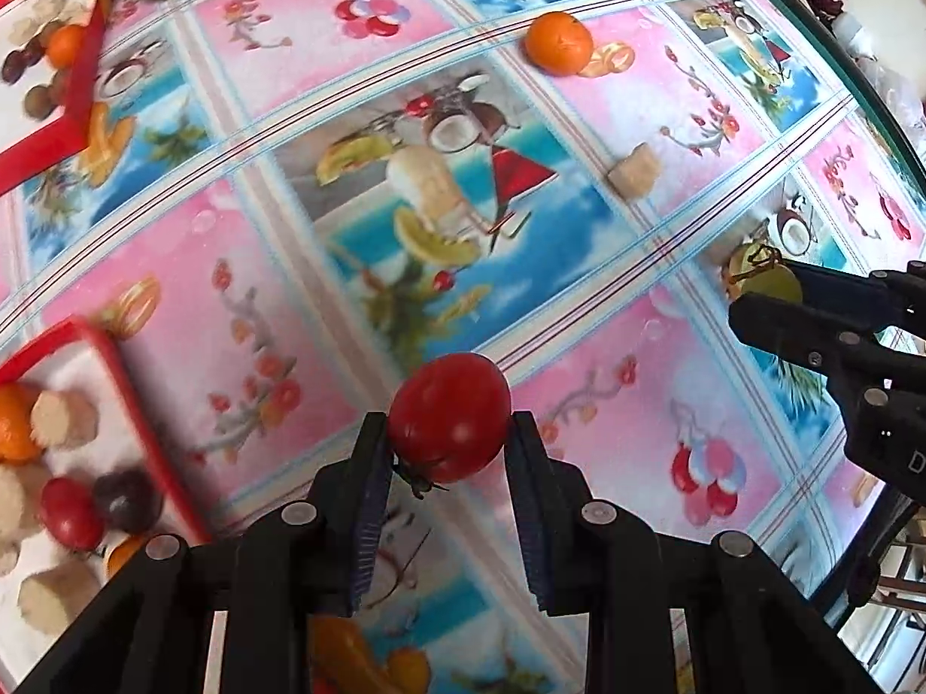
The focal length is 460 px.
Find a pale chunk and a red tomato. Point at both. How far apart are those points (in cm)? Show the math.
Pale chunk: at (636, 172), depth ≈ 19.1 cm
Red tomato: at (449, 417), depth ≈ 10.4 cm
Offset in the image plane ≈ 12.0 cm
Depth offset = 19.1 - 10.4 = 8.7 cm
Distance = sqrt(offset in the image plane^2 + depth offset^2) = sqrt(12.0^2 + 8.7^2) = 14.8 cm
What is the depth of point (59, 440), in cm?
13.1
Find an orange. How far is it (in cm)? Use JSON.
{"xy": [560, 41], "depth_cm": 20.2}
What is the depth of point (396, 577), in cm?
15.8
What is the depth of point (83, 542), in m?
0.122
